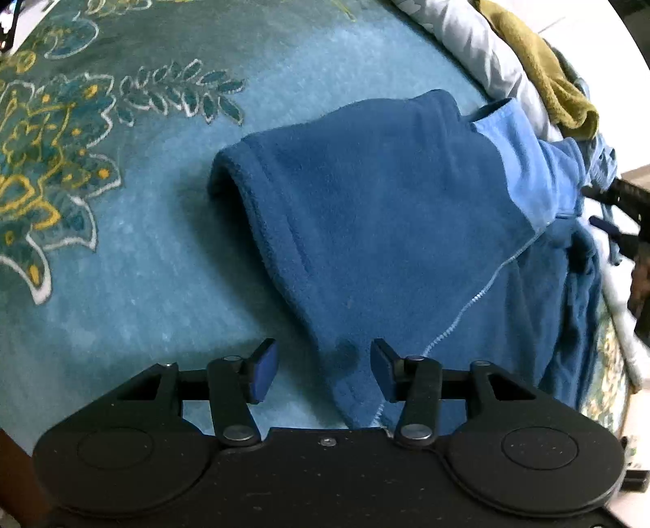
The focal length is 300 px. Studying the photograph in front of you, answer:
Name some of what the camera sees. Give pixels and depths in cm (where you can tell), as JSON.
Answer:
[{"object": "teal patterned bedspread", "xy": [154, 252], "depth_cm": 14.6}, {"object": "lighter blue panel", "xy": [524, 163], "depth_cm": 28.4}, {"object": "dark blue fleece", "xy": [386, 211]}]

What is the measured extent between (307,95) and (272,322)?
175mm

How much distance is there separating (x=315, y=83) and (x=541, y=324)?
0.35 m

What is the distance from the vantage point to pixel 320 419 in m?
0.17

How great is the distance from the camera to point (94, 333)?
12.2 centimetres

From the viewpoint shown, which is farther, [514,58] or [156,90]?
[514,58]

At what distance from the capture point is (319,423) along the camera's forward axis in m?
0.17

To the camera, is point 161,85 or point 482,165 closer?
point 161,85

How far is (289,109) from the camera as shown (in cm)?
20.1

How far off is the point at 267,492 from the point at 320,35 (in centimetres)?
33.7

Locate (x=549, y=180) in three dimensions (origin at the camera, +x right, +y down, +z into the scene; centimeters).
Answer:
(27.8, -11.8, 29.9)

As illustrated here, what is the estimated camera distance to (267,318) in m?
0.17

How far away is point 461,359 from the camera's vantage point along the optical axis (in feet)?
0.74

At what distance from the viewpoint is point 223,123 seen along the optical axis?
0.18m

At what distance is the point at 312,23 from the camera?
23.4 centimetres

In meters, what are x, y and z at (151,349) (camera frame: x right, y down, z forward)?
(-0.094, 0.040, 0.136)

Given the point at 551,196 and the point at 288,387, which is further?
the point at 551,196

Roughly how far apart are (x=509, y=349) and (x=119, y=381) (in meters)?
0.32
